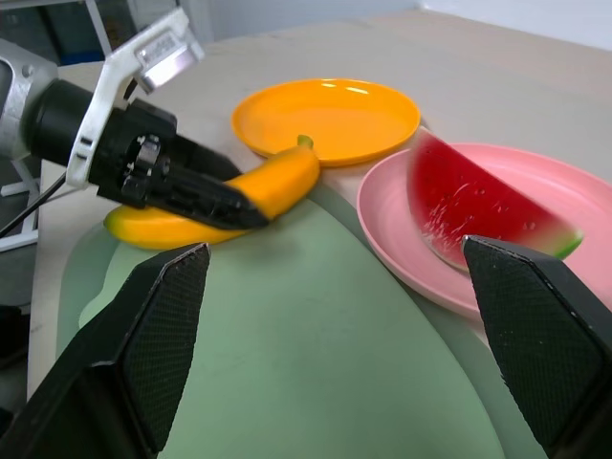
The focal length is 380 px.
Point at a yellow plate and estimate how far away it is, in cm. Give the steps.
Location: (358, 121)
Opposite edges: (232, 122), (418, 122)
Size in the image = 418 - 232 = 186 px
Actual size: about 19.0 cm
Distance = focal length * actual size / size in the image = 380 * 19.0 / 186 = 38.8 cm
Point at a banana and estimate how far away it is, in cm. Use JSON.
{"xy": [274, 185], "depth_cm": 26.2}
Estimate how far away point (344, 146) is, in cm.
36.1
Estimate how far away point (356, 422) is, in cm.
17.1
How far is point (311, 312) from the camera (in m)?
0.221
